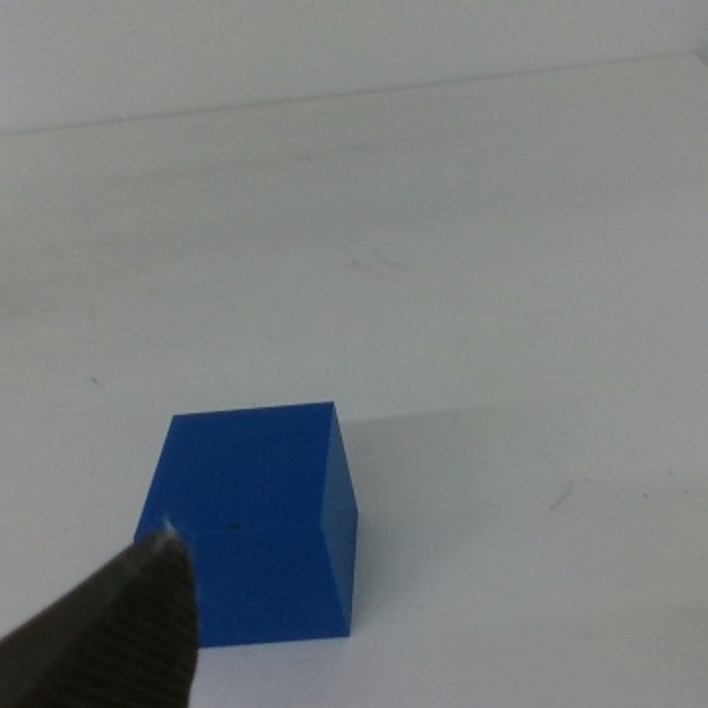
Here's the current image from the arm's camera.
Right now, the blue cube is 5.6 in from the gripper tips.
